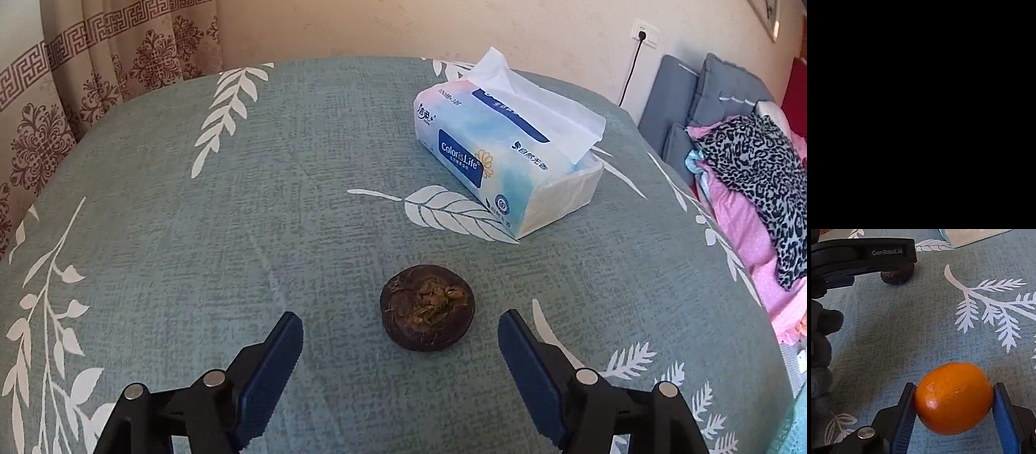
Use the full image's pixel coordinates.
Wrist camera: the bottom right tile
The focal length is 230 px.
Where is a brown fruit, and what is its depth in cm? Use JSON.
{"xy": [897, 275], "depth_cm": 25.4}
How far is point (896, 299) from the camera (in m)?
0.25
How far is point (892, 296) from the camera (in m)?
0.25
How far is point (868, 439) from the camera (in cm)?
7.4
